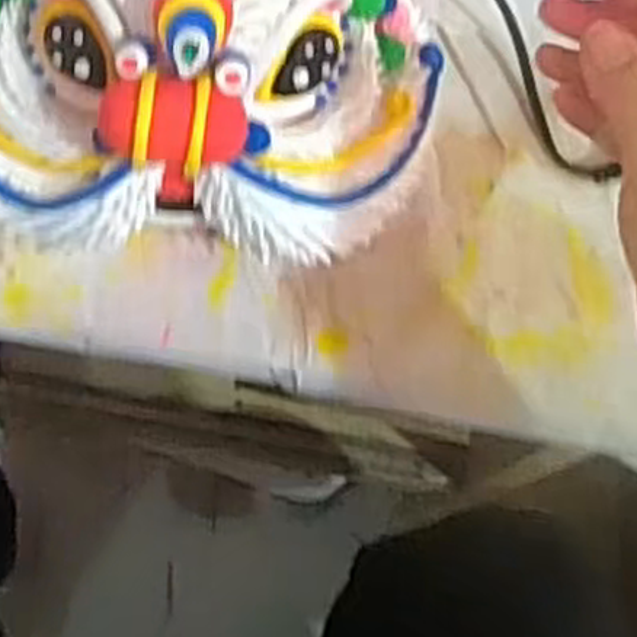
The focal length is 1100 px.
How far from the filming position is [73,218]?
45.1cm

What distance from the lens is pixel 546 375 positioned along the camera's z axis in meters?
0.52

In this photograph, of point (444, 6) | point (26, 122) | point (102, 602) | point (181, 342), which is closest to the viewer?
point (26, 122)

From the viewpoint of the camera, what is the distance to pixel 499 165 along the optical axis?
555mm

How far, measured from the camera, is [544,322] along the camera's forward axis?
528mm

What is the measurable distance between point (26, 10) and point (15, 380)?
424mm

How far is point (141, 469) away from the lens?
103.7cm

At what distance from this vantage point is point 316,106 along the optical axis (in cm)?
46.4

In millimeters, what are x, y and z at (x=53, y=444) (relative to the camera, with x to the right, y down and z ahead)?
(-240, 114, 1004)

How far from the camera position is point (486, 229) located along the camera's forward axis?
1.773ft

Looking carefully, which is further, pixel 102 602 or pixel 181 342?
pixel 102 602

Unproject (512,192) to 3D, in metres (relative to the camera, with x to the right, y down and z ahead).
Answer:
(0.092, -0.062, 0.548)

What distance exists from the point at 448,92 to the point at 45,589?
0.63 m

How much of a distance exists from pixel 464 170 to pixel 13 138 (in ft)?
0.73

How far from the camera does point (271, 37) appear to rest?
1.390 feet

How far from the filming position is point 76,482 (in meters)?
1.01

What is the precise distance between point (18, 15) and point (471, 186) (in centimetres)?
23.3

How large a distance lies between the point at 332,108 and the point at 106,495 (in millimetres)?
643

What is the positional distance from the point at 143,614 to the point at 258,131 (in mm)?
669

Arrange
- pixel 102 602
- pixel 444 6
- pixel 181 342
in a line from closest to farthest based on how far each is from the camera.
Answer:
pixel 181 342 < pixel 444 6 < pixel 102 602

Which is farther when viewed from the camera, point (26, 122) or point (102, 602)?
point (102, 602)

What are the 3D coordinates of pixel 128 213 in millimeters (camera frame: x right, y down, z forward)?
(-79, -44, 457)
